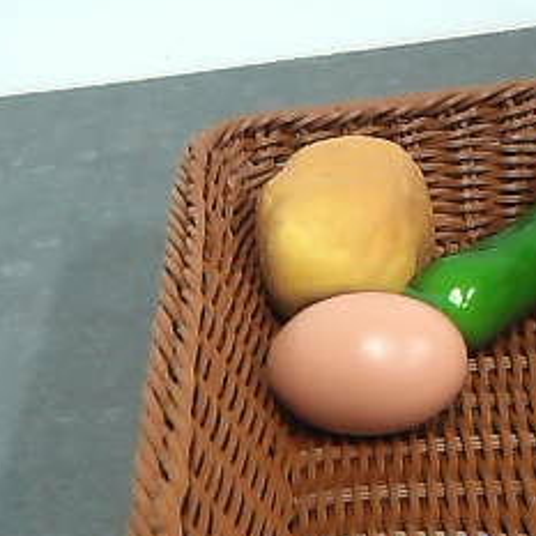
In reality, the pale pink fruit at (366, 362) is 5.9 centimetres wide.
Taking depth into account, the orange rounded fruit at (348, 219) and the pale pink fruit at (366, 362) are 6.4 centimetres apart.
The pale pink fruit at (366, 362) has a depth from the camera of 30.1 centimetres.
